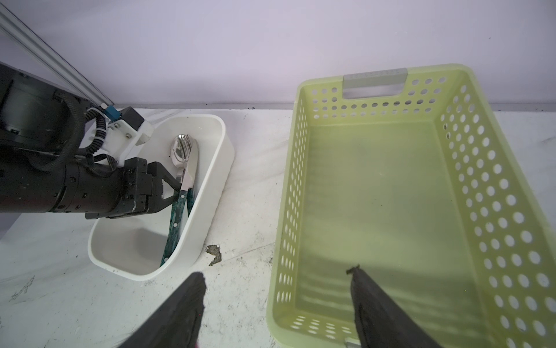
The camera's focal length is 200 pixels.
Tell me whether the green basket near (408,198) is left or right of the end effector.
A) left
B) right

B)

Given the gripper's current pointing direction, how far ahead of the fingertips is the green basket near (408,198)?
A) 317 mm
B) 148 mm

B)

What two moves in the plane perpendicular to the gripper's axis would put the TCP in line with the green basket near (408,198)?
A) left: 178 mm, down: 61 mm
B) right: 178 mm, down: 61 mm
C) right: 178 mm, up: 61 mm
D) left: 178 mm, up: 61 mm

B)

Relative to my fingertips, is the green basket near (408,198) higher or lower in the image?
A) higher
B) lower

A)

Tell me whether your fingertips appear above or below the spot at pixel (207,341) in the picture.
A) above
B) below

A)

